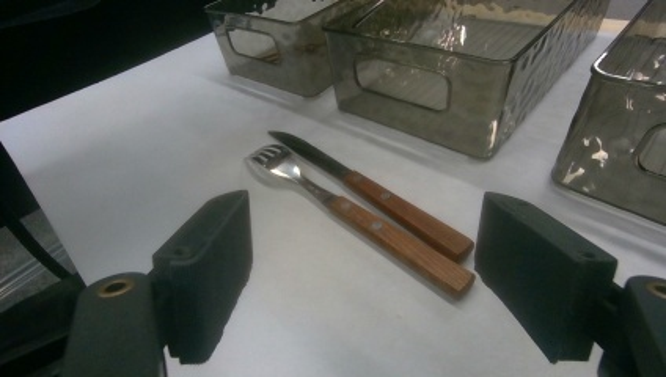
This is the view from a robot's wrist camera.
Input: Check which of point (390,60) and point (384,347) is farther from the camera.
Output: point (390,60)
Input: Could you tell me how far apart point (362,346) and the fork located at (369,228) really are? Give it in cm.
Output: ~6.7 cm
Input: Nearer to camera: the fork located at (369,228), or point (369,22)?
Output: the fork located at (369,228)
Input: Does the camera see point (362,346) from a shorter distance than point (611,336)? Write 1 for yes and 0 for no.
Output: 0
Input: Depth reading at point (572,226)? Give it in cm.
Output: ~19.9 cm
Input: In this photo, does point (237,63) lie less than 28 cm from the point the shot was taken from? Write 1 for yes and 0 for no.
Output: 0
